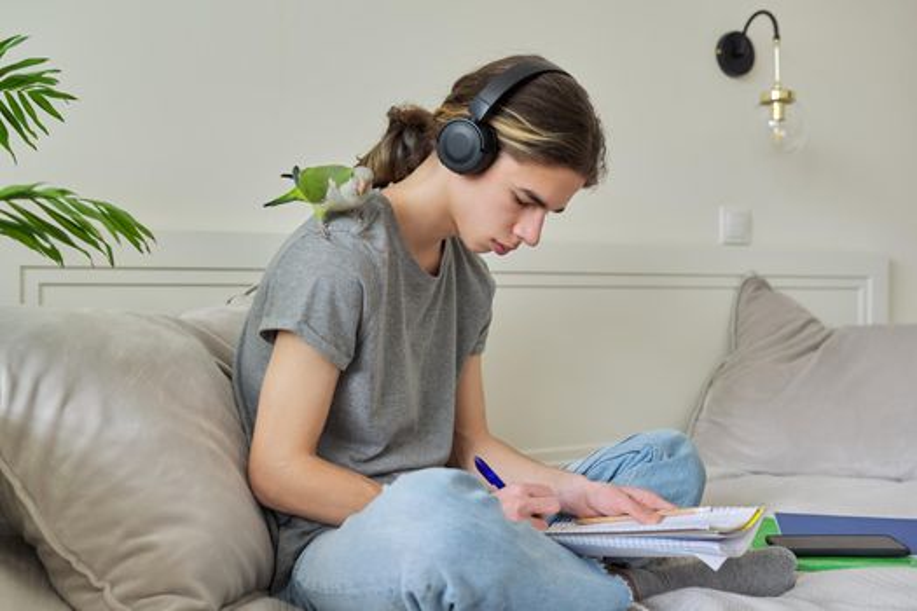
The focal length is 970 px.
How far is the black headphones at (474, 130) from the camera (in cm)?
110.7
